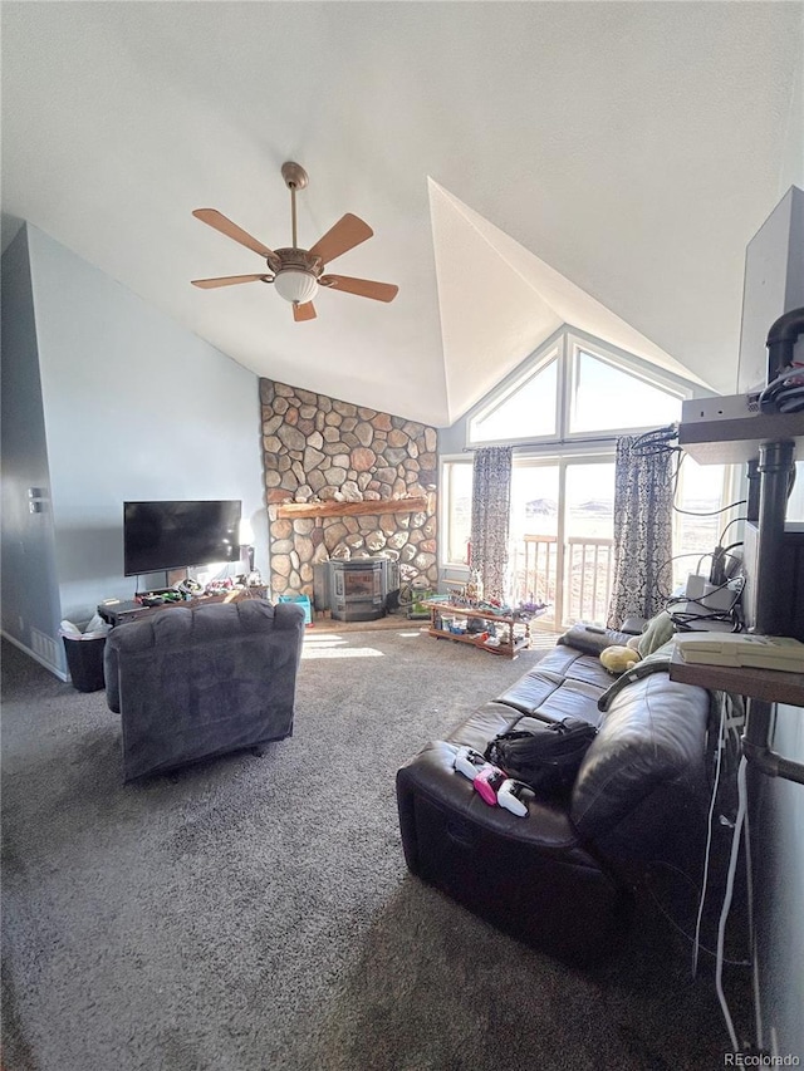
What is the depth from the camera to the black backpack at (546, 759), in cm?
143.8
